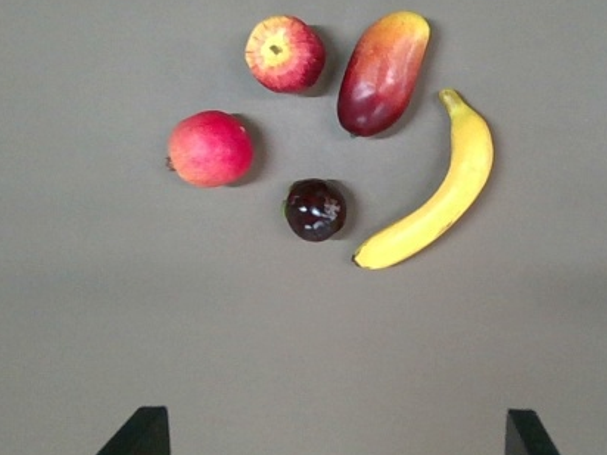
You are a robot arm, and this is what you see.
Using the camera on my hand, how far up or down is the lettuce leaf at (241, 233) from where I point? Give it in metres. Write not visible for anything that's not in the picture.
not visible
